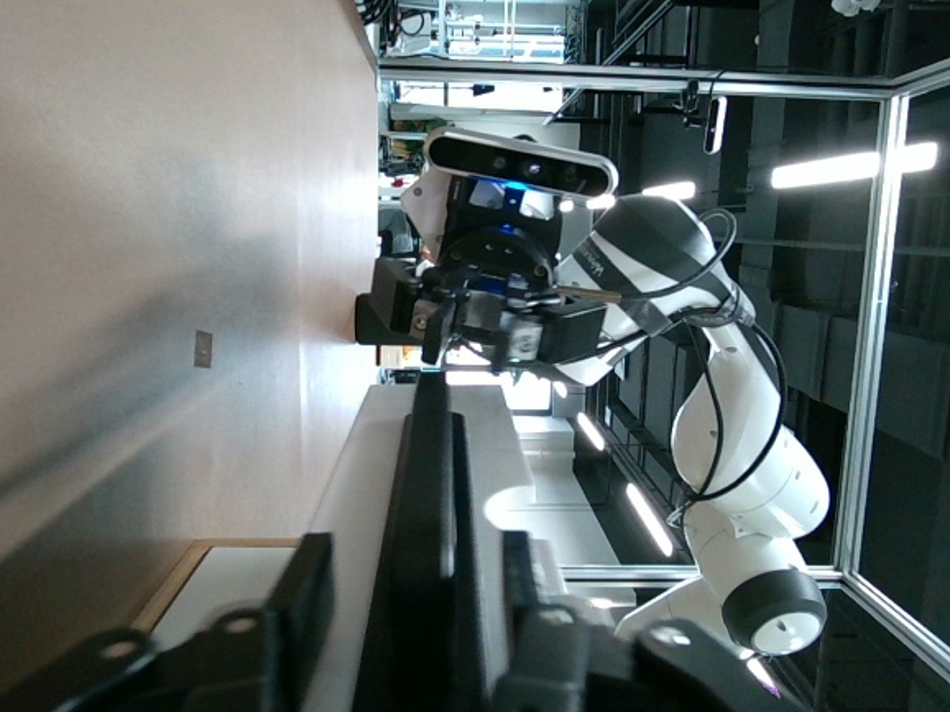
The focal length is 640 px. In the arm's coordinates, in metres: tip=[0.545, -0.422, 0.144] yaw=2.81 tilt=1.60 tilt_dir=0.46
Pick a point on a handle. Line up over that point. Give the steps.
Handle: at (429, 484)
Spot straight below the gripper: left of the image
Gap right in the image ≈ -0.005 m (as if seen from straight overhead; perspective puts the point's pixel right of the landing spot)
Gap up in the image ≈ -0.025 m
Image right, in the arm's axes = (cos(yaw), sin(yaw)) = (cos(2.81), sin(2.81)) = (-0.946, 0.326)
Image up, in the arm's axes = (-sin(yaw), cos(yaw)) = (-0.326, -0.946)
Move = gap right * image right + gap up * image up = -0.005 * (-0.946, 0.326) + (-0.025) * (-0.326, -0.946) = (0.013, 0.022) m
Target = tip + move = (0.545, -0.422) + (0.013, 0.022) = (0.558, -0.400) m
Distance to move = sqrt(0.013^2 + 0.022^2) = 0.026 m
Lined up already (within 0.02 m)? 0.026 >= 0.02, so no
